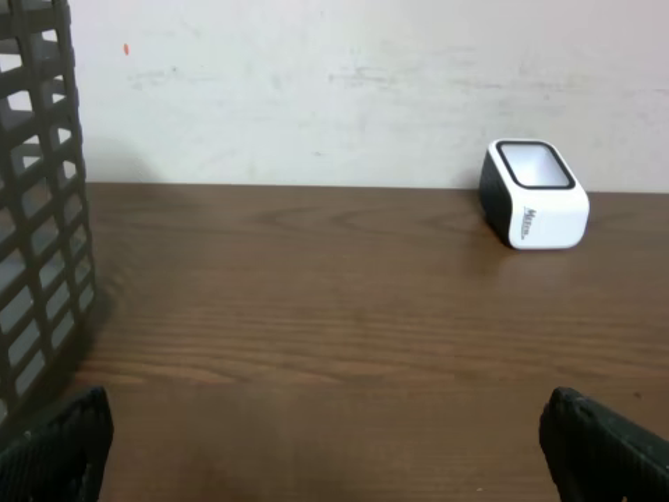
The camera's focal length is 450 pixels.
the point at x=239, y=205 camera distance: 22.2 inches
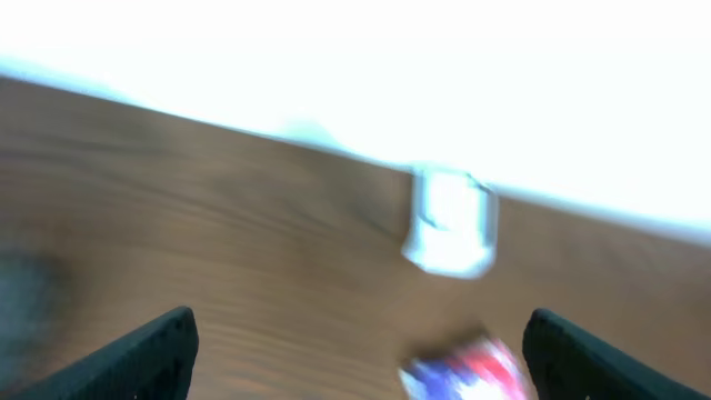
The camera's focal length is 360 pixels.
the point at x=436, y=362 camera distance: 17.2 inches
